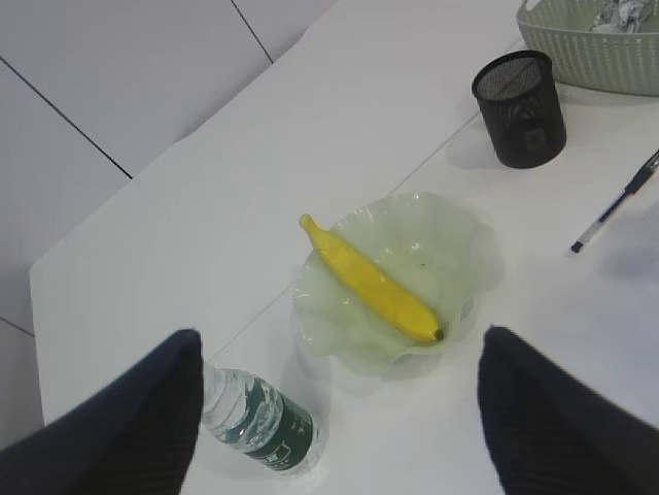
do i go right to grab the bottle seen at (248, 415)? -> no
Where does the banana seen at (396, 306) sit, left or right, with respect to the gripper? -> right
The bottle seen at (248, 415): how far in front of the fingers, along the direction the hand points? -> 23.7 cm
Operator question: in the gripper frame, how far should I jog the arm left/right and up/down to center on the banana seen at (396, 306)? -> right 6.3 cm; down 18.5 cm
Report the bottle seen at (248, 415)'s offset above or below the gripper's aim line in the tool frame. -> down 22.0 cm
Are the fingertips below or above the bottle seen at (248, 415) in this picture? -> above
